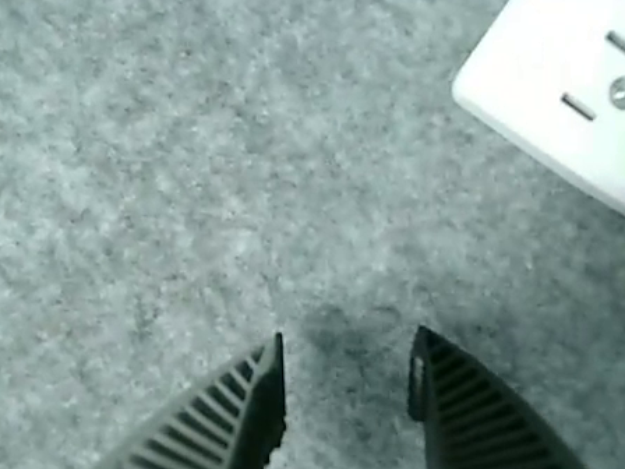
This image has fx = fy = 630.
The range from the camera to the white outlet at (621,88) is 10cm.
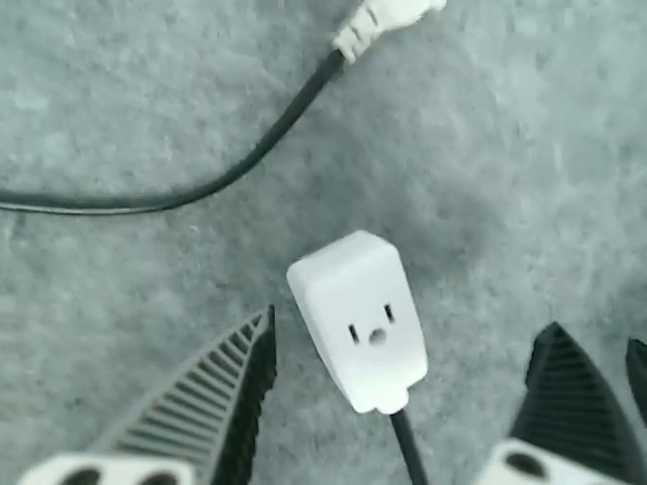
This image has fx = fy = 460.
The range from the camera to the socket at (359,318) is 13cm.
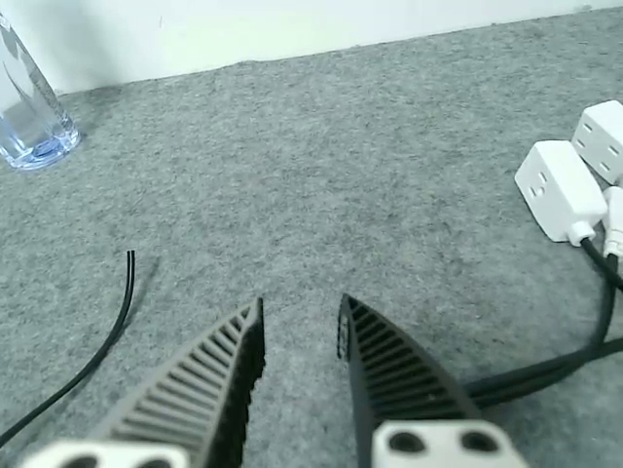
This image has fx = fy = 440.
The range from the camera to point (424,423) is 8cm.
